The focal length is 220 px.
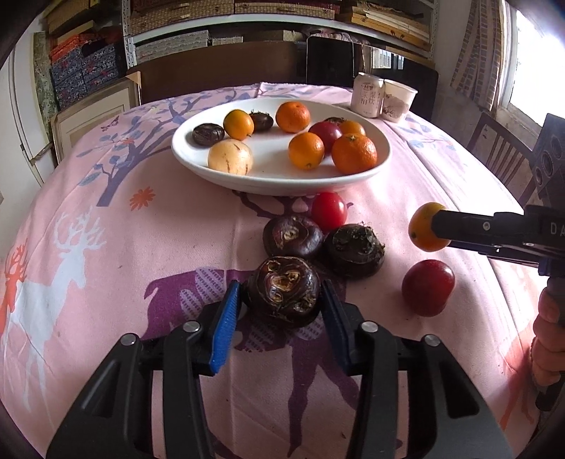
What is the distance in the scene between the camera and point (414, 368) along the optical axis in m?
0.06

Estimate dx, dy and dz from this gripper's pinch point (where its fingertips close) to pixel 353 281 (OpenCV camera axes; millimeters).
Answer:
(52, -1, 13)

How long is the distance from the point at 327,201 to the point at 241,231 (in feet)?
0.23

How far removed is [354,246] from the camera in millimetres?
133

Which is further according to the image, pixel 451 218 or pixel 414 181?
pixel 414 181

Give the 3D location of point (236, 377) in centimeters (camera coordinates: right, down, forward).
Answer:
(-2.4, 8.1, 10.0)

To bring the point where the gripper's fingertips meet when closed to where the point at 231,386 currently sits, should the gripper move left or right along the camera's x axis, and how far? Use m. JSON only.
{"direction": "left", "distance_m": 0.027}

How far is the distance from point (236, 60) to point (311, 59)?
0.38 meters

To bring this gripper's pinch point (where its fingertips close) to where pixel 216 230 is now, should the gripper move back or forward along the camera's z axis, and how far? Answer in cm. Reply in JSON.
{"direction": "forward", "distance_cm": 3.7}

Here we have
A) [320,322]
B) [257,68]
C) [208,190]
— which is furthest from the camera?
[257,68]

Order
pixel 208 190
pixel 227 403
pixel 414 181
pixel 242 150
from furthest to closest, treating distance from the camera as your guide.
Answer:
1. pixel 414 181
2. pixel 208 190
3. pixel 242 150
4. pixel 227 403

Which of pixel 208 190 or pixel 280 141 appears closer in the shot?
pixel 208 190

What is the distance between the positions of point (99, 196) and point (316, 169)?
0.26 metres

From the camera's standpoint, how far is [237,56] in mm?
804

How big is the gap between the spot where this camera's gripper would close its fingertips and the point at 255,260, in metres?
0.03

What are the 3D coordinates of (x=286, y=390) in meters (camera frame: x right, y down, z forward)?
(0.004, 0.087, 0.096)

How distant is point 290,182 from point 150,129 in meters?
0.33

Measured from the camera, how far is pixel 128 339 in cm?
6.4

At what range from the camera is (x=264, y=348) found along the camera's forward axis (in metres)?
0.11

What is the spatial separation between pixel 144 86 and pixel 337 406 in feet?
4.26

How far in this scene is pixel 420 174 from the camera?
0.786ft

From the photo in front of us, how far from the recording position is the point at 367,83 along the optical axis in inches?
12.53

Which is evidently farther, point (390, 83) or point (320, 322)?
point (390, 83)

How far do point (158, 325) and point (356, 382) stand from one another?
126 mm

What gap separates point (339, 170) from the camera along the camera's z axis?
7.96 inches

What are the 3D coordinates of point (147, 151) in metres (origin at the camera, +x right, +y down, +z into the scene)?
(-0.192, -0.118, 0.257)

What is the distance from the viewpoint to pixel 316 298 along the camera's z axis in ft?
0.36
